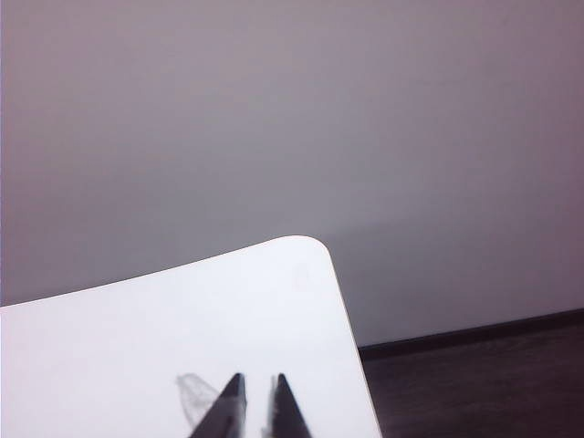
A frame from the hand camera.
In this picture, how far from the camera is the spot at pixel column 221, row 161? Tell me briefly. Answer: Looking through the camera, the spot at pixel column 221, row 161 is about 78.8 cm away.
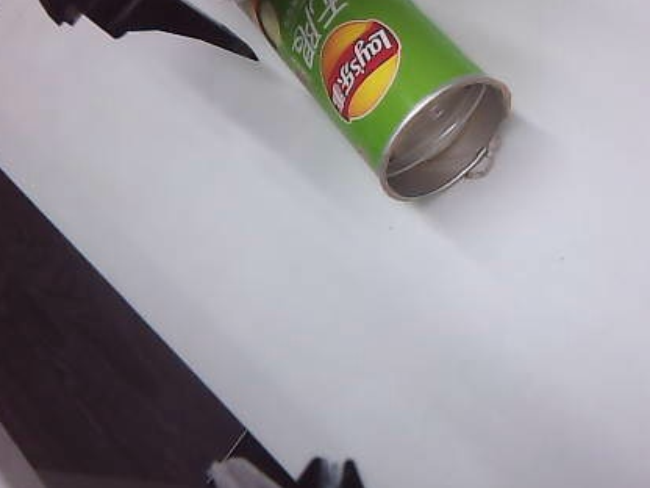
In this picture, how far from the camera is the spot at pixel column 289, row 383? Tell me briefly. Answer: Looking through the camera, the spot at pixel column 289, row 383 is about 34.8 cm away.
